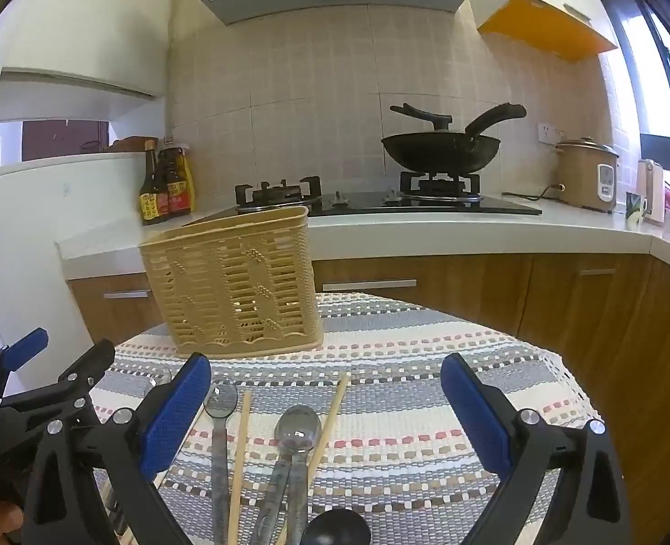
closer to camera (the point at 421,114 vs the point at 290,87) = point at 421,114
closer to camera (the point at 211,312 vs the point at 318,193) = point at 211,312
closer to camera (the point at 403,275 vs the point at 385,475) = point at 385,475
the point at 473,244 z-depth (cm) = 38.8
